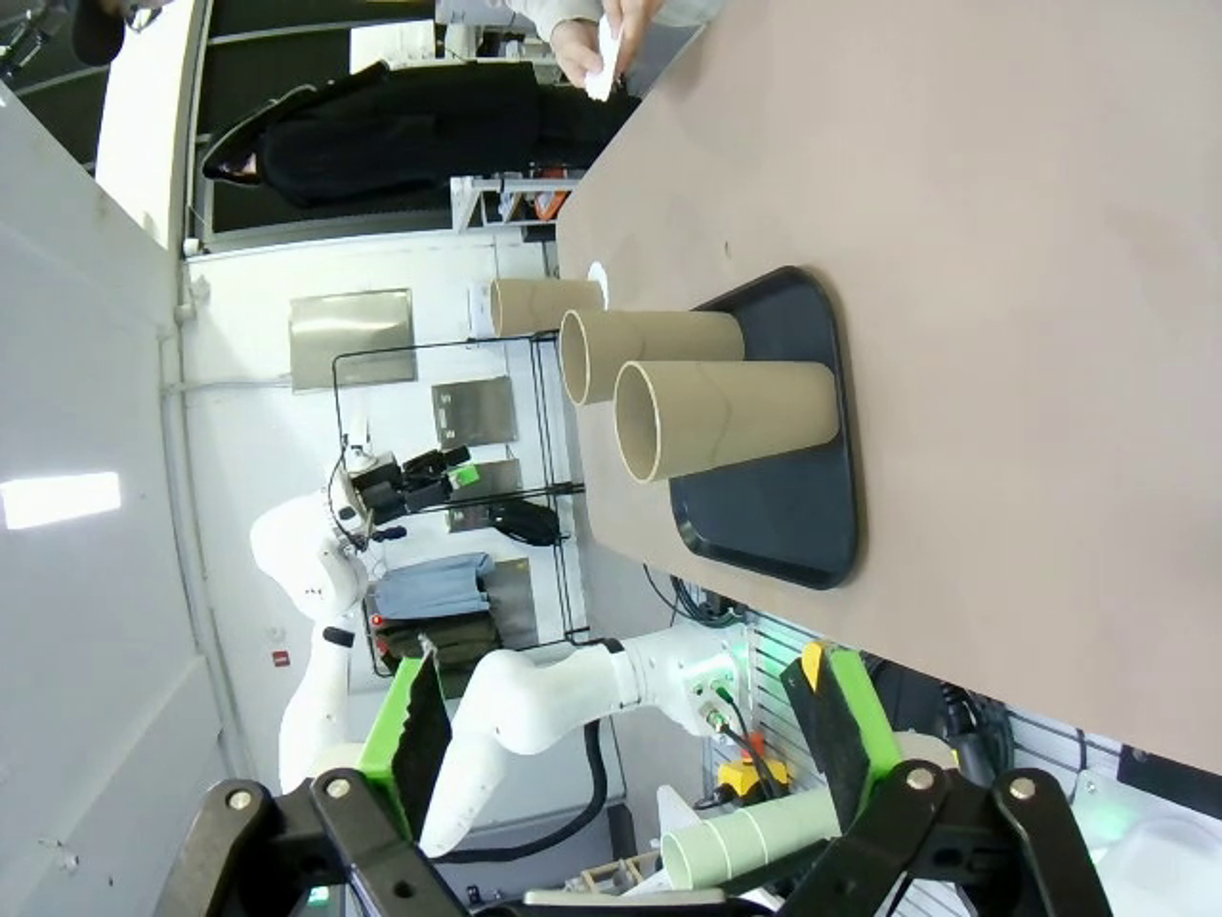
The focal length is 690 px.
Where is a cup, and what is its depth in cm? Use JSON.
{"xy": [690, 419], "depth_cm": 45.1}
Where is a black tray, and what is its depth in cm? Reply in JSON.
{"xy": [774, 516], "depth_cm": 62.4}
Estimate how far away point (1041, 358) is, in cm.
32.7
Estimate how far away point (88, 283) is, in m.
2.51
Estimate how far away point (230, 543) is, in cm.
385.0
